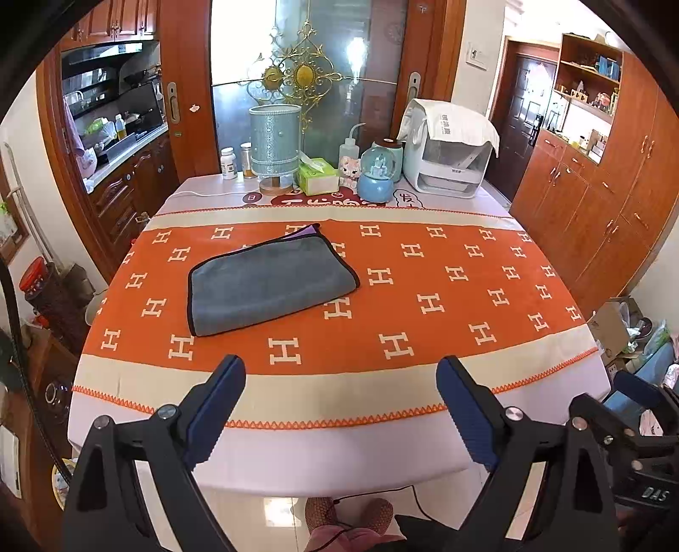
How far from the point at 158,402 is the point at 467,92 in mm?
1153

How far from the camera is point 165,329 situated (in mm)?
379

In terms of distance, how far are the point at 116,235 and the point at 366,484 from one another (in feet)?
5.601

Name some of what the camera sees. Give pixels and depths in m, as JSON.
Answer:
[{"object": "white appliance", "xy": [450, 149], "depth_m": 0.653}, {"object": "teal cylinder container", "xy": [275, 142], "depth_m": 0.566}, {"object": "blue snow globe", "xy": [378, 174], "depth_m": 0.641}, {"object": "green tissue box", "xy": [317, 176], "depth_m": 0.659}, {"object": "grey towel", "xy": [267, 280], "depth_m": 0.453}, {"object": "orange patterned tablecloth", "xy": [425, 297], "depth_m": 0.470}]

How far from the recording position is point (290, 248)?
51.6cm

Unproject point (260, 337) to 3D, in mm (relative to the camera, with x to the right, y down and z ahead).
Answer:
(-121, 78, 391)

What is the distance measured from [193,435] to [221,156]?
2.832 ft

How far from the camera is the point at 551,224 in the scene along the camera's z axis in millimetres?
1582

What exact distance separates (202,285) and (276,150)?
0.383 meters

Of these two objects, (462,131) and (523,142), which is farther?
(523,142)

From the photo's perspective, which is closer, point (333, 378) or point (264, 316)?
point (333, 378)

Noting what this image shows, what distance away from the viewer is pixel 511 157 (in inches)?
96.34

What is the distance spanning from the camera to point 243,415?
307 mm

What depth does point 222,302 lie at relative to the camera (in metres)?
0.407

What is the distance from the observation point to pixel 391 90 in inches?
26.17

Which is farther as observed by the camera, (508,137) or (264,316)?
(508,137)

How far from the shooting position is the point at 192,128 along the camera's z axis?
0.670m

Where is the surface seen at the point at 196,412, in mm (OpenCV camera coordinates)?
(-47, 41, 70)
